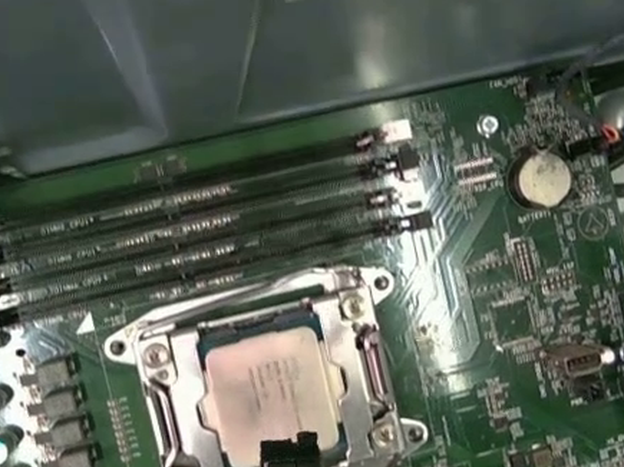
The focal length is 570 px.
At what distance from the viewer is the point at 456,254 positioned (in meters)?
0.21

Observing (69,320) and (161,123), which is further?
(69,320)

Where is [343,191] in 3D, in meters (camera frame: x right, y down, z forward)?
(0.011, -0.015, 0.200)

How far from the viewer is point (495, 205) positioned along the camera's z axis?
21.5cm

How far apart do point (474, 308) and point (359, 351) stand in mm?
47

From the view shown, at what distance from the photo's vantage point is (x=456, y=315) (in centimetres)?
21.1

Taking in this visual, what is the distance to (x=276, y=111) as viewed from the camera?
0.19 meters

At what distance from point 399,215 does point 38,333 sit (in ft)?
0.42

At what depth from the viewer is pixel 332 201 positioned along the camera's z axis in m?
0.20

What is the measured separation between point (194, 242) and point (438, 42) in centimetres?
9.9

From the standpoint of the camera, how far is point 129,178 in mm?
190

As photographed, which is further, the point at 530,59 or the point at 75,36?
the point at 530,59

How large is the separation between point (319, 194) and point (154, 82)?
8.6 centimetres

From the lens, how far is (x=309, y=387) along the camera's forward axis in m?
0.19

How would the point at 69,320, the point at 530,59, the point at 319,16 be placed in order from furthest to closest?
the point at 530,59
the point at 69,320
the point at 319,16

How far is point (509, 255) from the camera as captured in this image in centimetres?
21.5

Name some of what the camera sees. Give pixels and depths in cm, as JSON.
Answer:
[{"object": "silver cpu cover", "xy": [373, 370], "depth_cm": 19.9}]

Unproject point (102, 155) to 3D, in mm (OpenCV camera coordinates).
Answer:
(-70, -26, 186)
